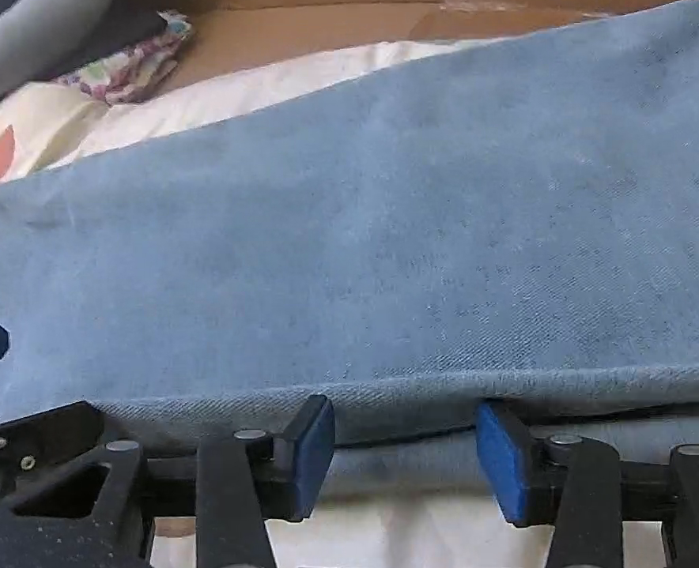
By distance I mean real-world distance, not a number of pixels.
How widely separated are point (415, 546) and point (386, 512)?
1.6 centimetres

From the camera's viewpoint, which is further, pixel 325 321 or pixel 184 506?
pixel 325 321

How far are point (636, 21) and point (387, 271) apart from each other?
177 mm

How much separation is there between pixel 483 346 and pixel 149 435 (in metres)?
0.118

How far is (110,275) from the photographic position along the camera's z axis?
317mm

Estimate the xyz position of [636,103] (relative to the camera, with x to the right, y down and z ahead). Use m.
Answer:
(0.124, -0.079, 0.225)

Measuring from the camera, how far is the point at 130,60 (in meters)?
0.528

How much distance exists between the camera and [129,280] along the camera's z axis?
1.005 ft

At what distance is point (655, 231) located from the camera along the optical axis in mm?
191

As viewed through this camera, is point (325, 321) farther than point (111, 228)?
No

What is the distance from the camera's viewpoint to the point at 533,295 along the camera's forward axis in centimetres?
19.9

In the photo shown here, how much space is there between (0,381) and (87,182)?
14.4cm

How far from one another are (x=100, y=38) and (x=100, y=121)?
4.53 inches

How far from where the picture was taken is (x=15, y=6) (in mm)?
488

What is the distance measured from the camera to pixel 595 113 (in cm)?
23.3

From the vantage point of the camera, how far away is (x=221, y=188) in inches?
12.11

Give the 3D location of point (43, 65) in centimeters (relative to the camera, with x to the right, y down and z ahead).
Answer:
(-32.0, -21.8, 51.1)

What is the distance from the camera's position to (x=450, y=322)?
0.208m

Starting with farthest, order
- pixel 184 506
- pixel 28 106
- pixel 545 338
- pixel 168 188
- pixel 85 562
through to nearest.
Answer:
pixel 28 106 > pixel 168 188 > pixel 545 338 > pixel 184 506 > pixel 85 562

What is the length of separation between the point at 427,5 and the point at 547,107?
0.697ft

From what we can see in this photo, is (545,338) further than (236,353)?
No

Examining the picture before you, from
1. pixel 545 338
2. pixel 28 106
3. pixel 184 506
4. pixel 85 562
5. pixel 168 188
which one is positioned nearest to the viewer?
pixel 85 562

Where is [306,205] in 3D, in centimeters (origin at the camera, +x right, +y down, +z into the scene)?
(-2.0, -3.7, 27.5)
